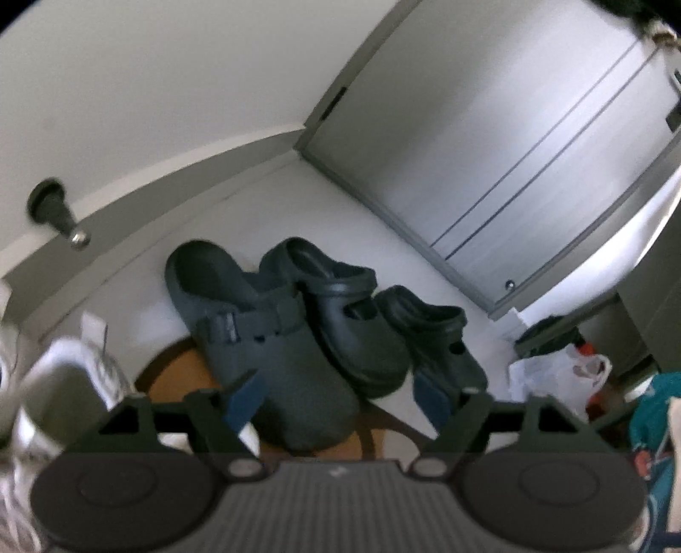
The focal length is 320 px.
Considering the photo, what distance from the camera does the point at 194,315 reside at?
291mm

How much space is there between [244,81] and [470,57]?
20.08 inches

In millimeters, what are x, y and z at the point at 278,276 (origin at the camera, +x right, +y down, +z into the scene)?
(-78, -28, 391)

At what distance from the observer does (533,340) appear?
0.83 metres

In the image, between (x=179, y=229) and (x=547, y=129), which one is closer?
(x=179, y=229)

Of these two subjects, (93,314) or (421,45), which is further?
(421,45)

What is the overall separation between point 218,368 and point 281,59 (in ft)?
1.42

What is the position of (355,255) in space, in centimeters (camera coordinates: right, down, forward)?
(2.9, -8.6, 62.0)

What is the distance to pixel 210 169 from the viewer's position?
1.396ft

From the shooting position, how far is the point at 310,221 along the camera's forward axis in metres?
0.60

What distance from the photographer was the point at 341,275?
0.44 metres

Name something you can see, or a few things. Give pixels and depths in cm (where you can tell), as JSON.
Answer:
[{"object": "doorstop", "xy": [55, 209]}, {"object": "buckled clog", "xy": [264, 340], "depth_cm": 28.8}]

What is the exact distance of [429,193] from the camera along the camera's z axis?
2.391 feet

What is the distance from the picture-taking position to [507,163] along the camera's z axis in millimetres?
620

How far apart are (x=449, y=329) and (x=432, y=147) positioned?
1.486ft

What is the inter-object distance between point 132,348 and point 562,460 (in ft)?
1.11

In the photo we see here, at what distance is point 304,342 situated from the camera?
1.010ft

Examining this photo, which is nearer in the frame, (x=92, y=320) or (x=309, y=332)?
(x=92, y=320)
